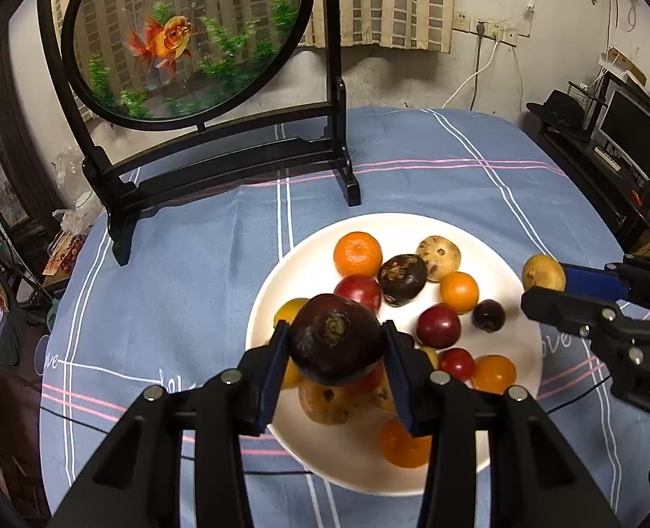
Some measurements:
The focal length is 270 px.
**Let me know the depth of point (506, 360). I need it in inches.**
The depth is 6.6 inches.

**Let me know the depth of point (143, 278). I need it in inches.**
The depth is 11.1 inches.

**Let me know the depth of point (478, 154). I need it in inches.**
The depth is 14.2 inches.

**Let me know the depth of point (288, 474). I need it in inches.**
The depth is 6.5 inches.

